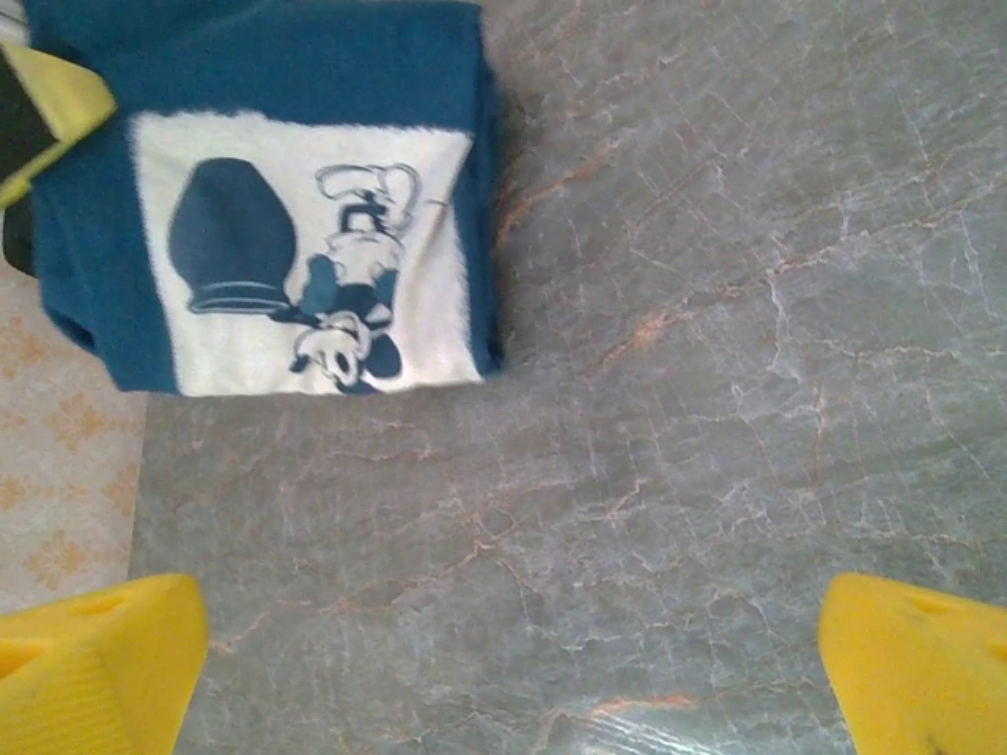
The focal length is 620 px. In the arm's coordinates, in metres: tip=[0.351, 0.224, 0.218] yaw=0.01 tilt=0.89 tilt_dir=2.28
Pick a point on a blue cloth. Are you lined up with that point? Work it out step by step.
Blue cloth: at (299, 63)
Spot straight below the gripper: (814, 529)
Error right in the image ≈ -0.170 m
Error up in the image ≈ 0.208 m
Image right, in the arm's axes = (cos(yaw), sin(yaw)) = (cos(0.01), sin(0.01)) = (1.000, 0.010)
Image up, in the arm's axes = (-sin(yaw), cos(yaw)) = (-0.010, 1.000)
Move = error right · image right + error up · image up = -0.170 · (1.000, 0.010) + 0.208 · (-0.010, 1.000) = (-0.172, 0.206) m
Target = tip + move = (0.351, 0.224) + (-0.172, 0.206) = (0.179, 0.430) m
Distance to move = √((-0.172)² + 0.206²) = 0.268 m
Lined up (within 0.02 m)? 0.268 ≥ 0.02, so no
